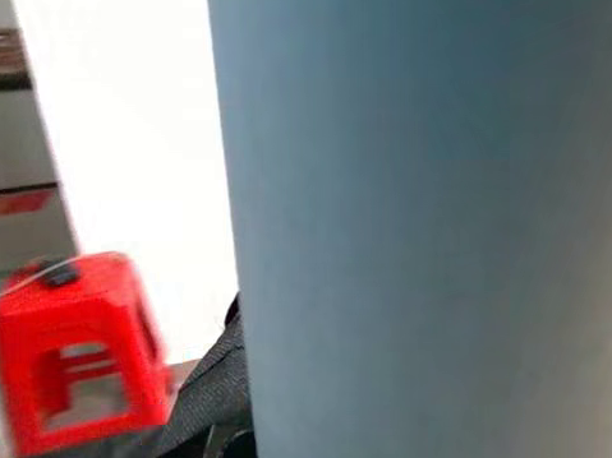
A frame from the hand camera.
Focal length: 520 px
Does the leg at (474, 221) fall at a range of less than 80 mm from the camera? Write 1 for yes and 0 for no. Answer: 1
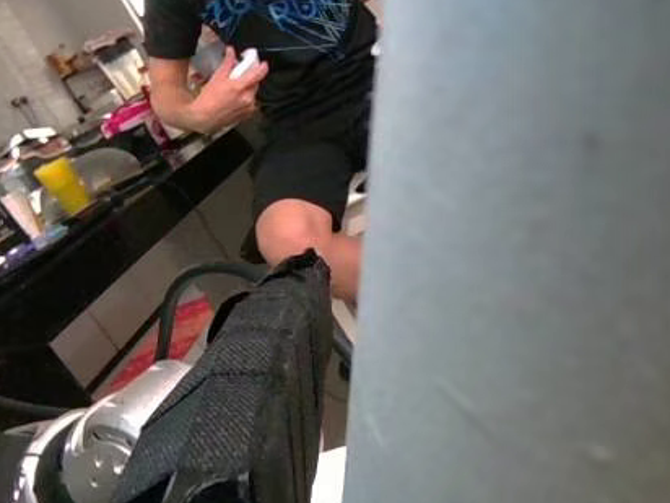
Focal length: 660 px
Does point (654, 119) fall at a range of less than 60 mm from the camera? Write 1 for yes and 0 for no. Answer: 1
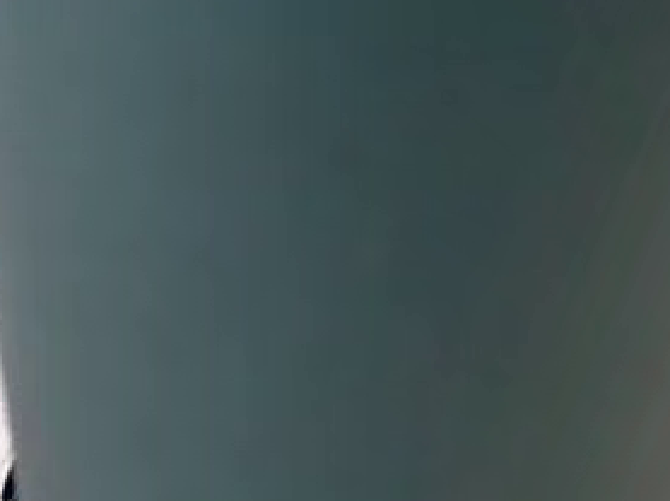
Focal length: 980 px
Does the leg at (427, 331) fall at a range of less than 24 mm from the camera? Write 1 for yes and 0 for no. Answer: 0
